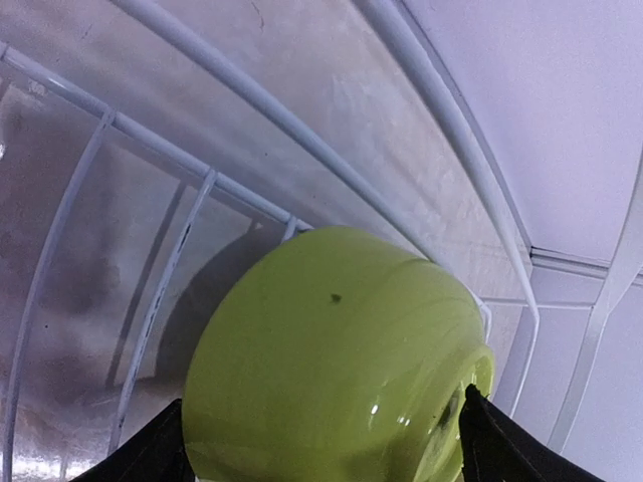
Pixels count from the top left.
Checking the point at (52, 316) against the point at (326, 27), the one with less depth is the point at (52, 316).
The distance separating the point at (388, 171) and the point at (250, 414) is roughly 14 cm.
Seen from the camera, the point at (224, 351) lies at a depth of 7 cm.
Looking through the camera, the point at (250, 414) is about 7 cm away.
